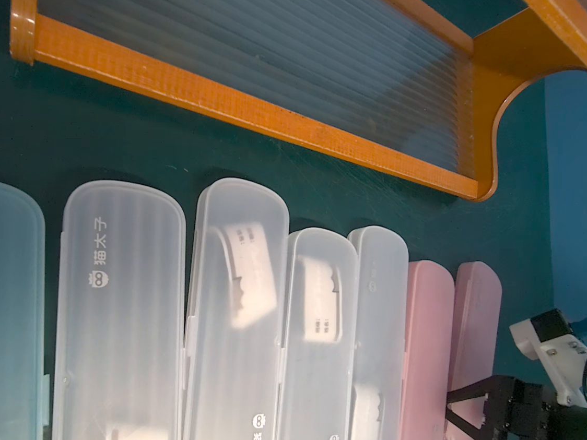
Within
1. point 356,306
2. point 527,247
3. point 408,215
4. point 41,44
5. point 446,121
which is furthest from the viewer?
point 527,247

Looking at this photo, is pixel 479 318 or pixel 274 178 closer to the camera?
pixel 274 178

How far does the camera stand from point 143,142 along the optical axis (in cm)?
22.0

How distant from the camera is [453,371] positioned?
0.43m

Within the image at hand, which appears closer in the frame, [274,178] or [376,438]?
[274,178]

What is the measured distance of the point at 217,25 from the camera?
0.26 m

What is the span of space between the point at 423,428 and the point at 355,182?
0.799ft

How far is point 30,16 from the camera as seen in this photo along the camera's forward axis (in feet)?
0.51

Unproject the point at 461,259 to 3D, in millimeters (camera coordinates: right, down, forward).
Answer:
(197, 48, 471)

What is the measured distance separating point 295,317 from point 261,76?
176 mm

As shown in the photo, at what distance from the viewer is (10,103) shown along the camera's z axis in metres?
0.17

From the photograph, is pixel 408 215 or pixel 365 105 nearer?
pixel 365 105

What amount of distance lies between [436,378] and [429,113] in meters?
0.27

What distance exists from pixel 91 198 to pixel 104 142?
39mm

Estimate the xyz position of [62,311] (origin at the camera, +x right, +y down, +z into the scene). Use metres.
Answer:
(-0.124, 0.046, 0.166)

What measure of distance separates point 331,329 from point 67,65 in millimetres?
255

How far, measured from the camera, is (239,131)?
0.27 m

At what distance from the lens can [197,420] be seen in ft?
0.69

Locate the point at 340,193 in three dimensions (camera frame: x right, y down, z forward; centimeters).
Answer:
(4.0, -2.1, 34.0)

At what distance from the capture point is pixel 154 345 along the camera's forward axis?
0.645ft

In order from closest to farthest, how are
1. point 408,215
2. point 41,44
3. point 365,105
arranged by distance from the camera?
point 41,44 < point 365,105 < point 408,215

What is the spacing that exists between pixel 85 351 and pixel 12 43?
152 millimetres

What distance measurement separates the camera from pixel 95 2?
7.97 inches
